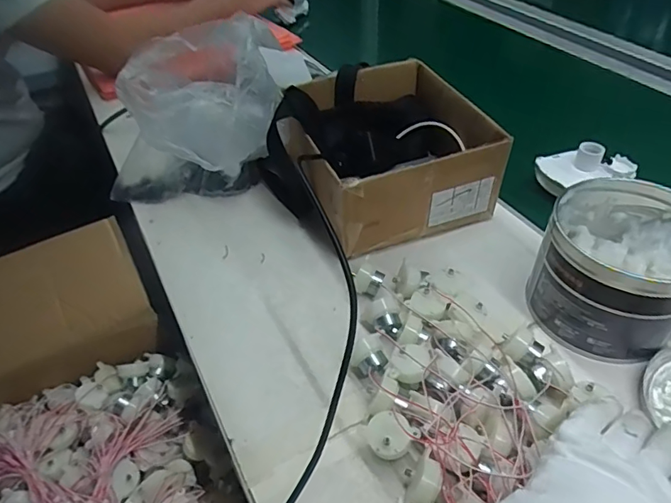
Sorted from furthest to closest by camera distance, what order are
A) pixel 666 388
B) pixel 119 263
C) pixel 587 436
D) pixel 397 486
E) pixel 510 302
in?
1. pixel 119 263
2. pixel 510 302
3. pixel 666 388
4. pixel 397 486
5. pixel 587 436

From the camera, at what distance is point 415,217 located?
513 mm

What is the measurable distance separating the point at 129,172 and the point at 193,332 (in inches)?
10.58

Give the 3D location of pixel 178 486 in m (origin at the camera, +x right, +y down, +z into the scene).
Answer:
(-0.144, 0.216, 0.453)

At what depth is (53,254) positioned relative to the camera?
578 mm

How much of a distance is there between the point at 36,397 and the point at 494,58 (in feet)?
5.475

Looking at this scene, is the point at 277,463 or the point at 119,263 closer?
the point at 277,463

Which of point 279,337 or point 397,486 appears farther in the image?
point 279,337

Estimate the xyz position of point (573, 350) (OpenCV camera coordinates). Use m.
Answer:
(0.212, 0.088, 0.439)

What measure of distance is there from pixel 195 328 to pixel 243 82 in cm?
25.6

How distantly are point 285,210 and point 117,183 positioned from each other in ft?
0.699

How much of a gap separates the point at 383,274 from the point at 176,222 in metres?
0.261

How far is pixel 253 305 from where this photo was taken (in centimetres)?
48.6

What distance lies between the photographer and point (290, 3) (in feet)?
3.354

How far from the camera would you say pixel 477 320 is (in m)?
0.433

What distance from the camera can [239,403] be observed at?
40.4 centimetres

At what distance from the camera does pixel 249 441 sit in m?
0.383

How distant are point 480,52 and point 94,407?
5.382ft

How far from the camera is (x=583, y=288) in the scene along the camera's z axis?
406mm

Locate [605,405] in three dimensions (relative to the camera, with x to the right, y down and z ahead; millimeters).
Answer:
(191, 109, 350)

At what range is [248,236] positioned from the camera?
1.841 feet

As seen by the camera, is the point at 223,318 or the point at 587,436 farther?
the point at 223,318

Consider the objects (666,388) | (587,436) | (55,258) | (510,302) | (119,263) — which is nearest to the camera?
(587,436)
